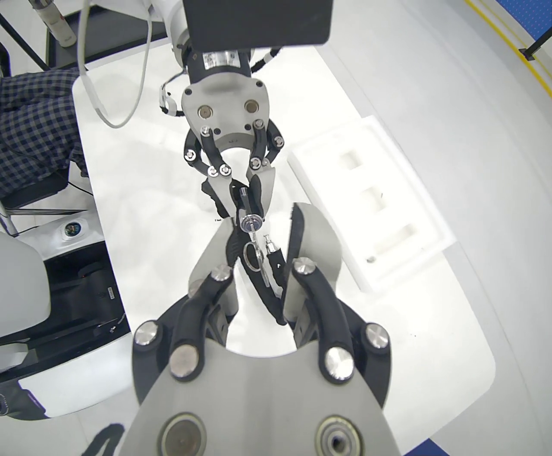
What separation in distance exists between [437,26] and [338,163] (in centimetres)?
221.7

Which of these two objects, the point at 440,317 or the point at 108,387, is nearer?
the point at 440,317

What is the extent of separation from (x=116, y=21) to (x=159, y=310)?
3.602 feet

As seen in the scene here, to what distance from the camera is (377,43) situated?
1.362m

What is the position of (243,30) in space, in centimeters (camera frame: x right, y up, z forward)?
(-1.2, 8.9, 9.0)

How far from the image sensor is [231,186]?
18.9 cm

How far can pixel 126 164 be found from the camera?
0.414 meters

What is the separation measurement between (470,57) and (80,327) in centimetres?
283.8

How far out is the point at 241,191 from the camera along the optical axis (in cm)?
19.2

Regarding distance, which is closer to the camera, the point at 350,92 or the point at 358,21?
the point at 350,92

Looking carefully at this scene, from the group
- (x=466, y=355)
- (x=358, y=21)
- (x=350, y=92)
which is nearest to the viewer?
(x=466, y=355)

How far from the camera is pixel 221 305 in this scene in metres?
0.078

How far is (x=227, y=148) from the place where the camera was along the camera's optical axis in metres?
0.192

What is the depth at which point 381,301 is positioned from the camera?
1.245 feet

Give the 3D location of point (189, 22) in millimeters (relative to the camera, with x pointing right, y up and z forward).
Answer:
(-35, 89, 85)

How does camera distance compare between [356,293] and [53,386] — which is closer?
[356,293]

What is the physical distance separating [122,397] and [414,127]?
6.697 feet

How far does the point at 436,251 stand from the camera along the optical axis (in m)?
0.374

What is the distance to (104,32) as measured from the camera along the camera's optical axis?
27.95 inches

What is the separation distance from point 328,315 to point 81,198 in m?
1.297

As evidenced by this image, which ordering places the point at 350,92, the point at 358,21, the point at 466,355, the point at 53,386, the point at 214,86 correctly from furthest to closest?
the point at 358,21
the point at 350,92
the point at 53,386
the point at 466,355
the point at 214,86

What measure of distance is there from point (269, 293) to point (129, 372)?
1.749ft

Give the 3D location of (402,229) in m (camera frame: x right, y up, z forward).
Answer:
(0.256, -0.015, 0.386)
